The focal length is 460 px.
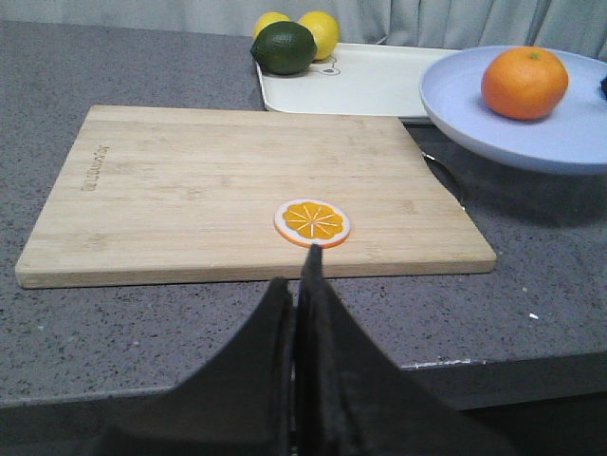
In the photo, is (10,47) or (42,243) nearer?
(42,243)

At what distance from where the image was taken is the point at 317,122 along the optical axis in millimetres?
500

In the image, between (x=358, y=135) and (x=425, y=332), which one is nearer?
(x=425, y=332)

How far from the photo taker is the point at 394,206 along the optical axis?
1.270 ft

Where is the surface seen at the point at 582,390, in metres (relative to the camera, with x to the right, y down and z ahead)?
(0.191, 0.126, 0.321)

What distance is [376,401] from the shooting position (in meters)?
0.068

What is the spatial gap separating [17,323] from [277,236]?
0.168m

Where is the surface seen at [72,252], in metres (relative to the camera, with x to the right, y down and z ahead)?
(-0.150, 0.029, 0.304)

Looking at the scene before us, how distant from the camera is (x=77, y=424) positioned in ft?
0.823

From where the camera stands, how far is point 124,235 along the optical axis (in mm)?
322

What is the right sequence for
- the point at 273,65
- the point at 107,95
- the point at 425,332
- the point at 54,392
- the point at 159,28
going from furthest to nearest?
the point at 159,28
the point at 273,65
the point at 107,95
the point at 425,332
the point at 54,392

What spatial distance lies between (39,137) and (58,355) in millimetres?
264

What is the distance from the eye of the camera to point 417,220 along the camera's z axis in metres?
0.374

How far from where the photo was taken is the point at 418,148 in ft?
1.564

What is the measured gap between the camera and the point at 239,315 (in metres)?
0.297

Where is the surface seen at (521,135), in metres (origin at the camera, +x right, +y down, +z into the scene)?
(0.196, -0.065, 0.424)

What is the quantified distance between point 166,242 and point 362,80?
17.13 inches

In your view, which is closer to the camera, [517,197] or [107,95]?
[517,197]

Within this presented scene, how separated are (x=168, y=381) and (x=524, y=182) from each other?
1.276 feet

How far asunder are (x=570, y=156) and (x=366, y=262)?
0.213 metres

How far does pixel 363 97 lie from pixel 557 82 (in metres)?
0.245

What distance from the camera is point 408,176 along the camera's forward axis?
429 mm

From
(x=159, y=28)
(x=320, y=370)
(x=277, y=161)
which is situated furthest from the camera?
(x=159, y=28)
